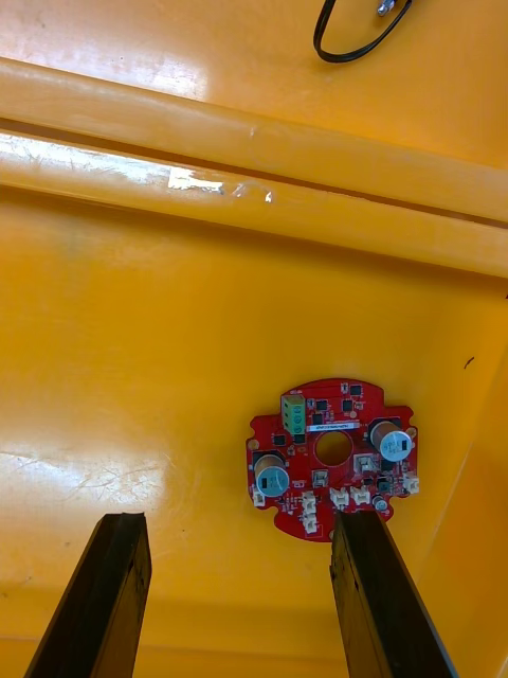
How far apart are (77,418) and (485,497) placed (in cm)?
22.0

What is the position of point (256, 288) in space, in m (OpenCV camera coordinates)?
(0.006, -0.019, 0.198)

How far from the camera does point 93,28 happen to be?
164 millimetres

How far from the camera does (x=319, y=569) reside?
0.250 m

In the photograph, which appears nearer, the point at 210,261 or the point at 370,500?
the point at 210,261

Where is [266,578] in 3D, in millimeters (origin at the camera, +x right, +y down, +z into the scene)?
(13, 151, 250)

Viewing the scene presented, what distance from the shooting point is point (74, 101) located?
115mm

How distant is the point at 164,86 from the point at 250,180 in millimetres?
82

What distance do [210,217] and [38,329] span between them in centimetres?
11.8

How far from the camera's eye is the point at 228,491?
0.230 metres

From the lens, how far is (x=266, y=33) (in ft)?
0.551

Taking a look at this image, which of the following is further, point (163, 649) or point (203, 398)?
point (163, 649)

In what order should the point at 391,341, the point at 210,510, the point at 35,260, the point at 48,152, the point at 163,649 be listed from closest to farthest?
the point at 48,152, the point at 35,260, the point at 391,341, the point at 210,510, the point at 163,649

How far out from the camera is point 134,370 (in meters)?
0.206

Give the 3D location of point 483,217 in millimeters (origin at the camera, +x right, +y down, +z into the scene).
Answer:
(76, -35, 131)

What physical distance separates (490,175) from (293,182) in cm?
6.1

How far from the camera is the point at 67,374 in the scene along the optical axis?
0.205m

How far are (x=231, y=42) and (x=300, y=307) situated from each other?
0.382ft

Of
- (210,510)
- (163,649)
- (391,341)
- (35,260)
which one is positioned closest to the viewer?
(35,260)

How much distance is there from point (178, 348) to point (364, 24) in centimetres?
16.1

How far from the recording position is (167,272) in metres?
0.194

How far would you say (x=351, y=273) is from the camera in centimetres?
19.9

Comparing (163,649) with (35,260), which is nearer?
(35,260)
